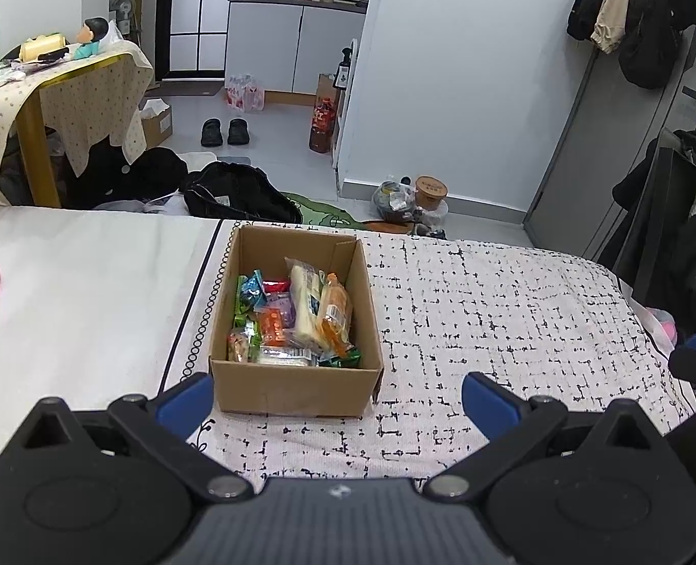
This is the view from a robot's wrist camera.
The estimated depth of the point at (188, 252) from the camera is 0.54 m.
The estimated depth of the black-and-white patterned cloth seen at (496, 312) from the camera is 0.55 m.
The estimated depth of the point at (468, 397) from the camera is 0.13 m.
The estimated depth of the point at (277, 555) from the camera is 0.04 m.
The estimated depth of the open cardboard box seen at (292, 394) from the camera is 0.34 m.
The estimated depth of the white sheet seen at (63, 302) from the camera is 0.42 m.
